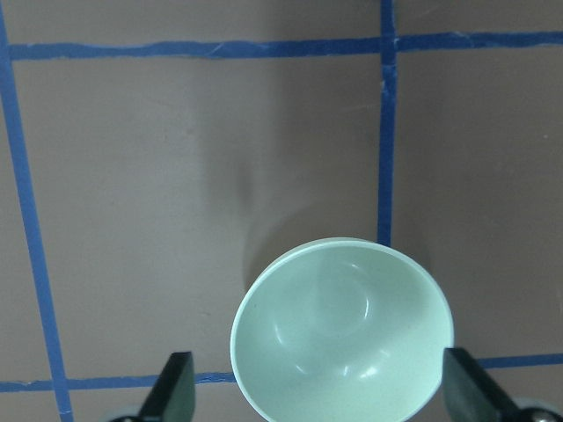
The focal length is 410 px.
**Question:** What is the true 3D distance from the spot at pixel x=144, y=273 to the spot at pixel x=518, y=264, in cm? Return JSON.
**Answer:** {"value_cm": 27.0}

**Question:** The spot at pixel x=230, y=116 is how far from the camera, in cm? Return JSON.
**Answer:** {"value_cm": 26.3}

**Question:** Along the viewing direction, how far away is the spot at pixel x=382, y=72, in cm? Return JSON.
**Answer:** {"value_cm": 26.1}

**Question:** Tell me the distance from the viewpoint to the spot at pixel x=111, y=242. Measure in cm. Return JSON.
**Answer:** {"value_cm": 27.9}

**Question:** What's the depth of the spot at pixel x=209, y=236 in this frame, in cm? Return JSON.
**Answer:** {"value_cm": 28.1}

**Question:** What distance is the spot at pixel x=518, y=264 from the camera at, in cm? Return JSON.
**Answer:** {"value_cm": 29.9}

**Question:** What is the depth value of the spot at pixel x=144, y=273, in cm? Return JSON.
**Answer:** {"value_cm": 28.5}

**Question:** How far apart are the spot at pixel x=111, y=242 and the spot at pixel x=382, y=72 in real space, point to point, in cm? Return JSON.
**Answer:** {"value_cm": 21.2}

